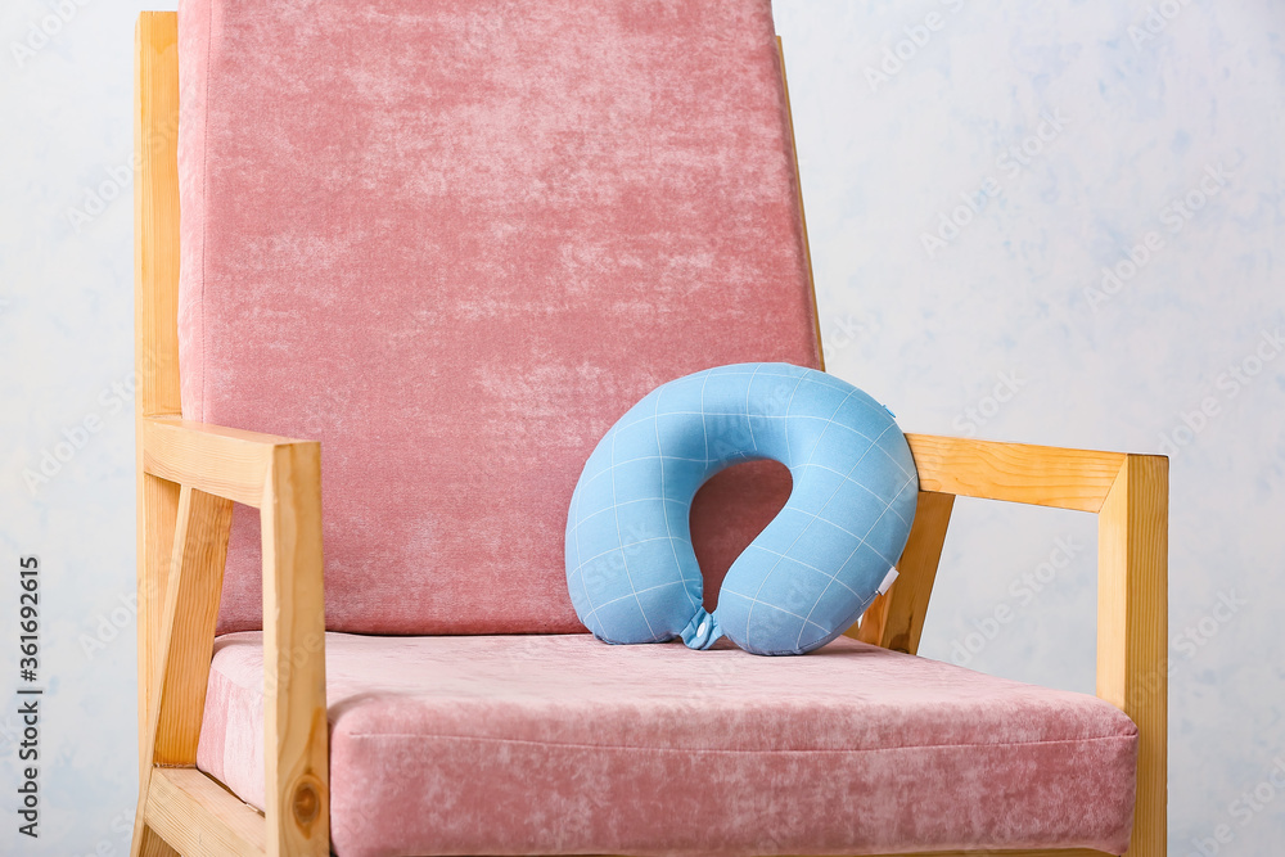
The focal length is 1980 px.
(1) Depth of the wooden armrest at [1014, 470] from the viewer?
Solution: 1.60 m
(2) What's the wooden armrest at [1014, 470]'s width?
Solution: 0.05 m
